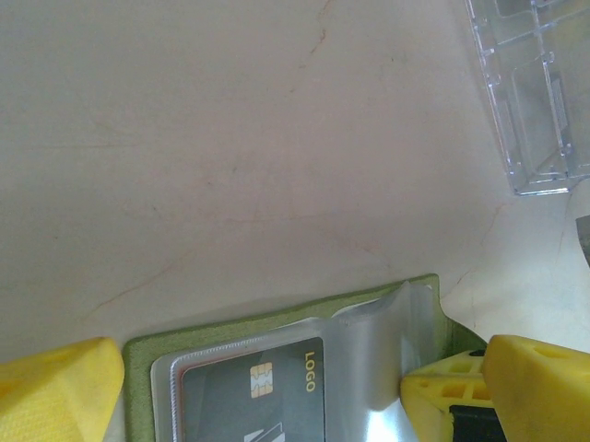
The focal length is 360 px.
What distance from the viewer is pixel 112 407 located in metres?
0.09

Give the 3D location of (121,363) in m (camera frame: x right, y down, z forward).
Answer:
(-0.046, 0.038, 0.095)

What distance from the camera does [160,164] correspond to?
11.8cm

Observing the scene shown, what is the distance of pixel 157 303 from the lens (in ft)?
0.39

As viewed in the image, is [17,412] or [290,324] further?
[290,324]

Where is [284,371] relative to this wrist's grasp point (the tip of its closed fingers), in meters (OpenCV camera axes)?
(-0.006, 0.023, 0.046)

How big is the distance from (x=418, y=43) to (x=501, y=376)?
168 mm

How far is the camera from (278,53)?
143 millimetres

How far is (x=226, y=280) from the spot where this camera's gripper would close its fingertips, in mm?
49

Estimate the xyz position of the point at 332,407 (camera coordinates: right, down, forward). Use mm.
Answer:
(16, 80, 153)

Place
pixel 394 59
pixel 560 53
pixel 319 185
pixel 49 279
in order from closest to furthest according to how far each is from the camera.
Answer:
pixel 49 279
pixel 319 185
pixel 394 59
pixel 560 53

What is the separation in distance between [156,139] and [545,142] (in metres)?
0.25

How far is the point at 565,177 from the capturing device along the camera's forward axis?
24.0cm

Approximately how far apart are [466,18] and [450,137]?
0.07m

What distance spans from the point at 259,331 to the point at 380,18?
0.15 m

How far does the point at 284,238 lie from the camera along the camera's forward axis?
145mm

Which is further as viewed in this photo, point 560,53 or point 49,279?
point 560,53

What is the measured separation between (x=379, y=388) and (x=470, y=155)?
0.475 ft

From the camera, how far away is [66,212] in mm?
104

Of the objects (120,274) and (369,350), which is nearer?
(120,274)

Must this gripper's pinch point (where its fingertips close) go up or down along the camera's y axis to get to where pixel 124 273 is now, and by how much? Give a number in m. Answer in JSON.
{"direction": "up", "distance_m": 0.018}

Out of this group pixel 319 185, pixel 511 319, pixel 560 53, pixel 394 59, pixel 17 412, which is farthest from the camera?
pixel 511 319

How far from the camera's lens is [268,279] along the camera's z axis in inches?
5.58

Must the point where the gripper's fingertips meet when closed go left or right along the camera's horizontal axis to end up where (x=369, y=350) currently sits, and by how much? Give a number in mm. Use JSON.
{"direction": "right", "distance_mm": 32}

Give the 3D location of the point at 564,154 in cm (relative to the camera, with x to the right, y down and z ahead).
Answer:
(17.9, -4.4, 23.8)

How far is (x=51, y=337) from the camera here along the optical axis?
0.10 m
